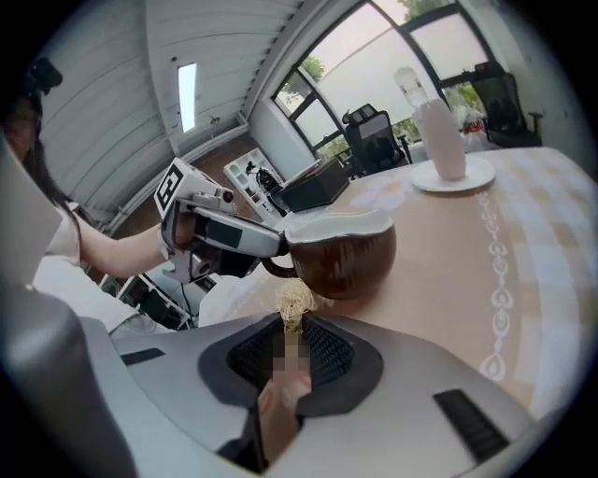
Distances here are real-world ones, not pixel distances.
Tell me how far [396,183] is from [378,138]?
1.566 m

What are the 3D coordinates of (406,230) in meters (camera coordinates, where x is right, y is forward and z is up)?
(0.143, 0.152, 0.015)

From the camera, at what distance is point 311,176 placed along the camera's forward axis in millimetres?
350

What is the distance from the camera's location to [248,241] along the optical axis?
124 millimetres

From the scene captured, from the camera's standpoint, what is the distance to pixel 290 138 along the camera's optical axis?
8.181ft

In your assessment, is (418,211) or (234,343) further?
(418,211)

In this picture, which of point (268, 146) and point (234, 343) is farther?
point (268, 146)

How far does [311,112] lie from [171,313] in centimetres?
426.5

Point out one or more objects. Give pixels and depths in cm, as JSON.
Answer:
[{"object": "scrubber", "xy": [295, 302], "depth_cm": 10.0}]

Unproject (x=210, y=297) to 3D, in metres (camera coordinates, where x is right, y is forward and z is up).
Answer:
(-0.257, 0.377, -0.170)

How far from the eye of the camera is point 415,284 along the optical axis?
10.3cm

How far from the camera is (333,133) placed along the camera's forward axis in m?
2.188

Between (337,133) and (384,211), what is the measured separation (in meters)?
2.790

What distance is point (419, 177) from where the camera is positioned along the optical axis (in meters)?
0.198

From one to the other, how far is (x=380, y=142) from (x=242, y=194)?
2.812 metres

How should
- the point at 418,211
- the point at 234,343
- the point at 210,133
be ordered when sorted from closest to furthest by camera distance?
1. the point at 234,343
2. the point at 418,211
3. the point at 210,133

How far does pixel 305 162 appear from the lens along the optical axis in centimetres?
274.6

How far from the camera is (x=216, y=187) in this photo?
17.9 centimetres
